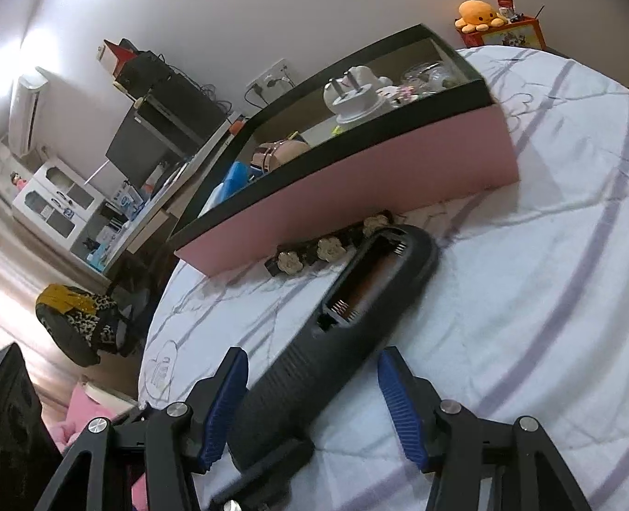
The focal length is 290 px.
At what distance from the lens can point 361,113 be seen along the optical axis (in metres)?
0.158

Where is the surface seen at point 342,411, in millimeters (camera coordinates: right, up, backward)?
(12, -64, -105)

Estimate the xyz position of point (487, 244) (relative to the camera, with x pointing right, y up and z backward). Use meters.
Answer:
(0.076, 0.006, -0.109)

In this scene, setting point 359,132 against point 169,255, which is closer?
point 359,132

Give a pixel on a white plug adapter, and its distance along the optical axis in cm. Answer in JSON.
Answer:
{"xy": [354, 97], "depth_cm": 15.6}

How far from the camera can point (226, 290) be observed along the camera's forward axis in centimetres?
23.0

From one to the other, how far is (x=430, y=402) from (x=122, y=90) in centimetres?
144.9

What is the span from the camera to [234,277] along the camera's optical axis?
9.30 inches

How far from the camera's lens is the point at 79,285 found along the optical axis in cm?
168.9

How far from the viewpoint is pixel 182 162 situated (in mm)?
1225

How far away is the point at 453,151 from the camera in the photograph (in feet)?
0.388

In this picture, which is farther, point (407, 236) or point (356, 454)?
point (407, 236)

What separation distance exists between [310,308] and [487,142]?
128mm

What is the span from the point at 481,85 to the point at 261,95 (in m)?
1.362

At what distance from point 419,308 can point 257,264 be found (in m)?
0.142

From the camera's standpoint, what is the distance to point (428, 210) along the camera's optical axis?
0.475 feet

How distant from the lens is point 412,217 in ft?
0.490

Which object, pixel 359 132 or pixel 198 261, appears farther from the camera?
pixel 198 261
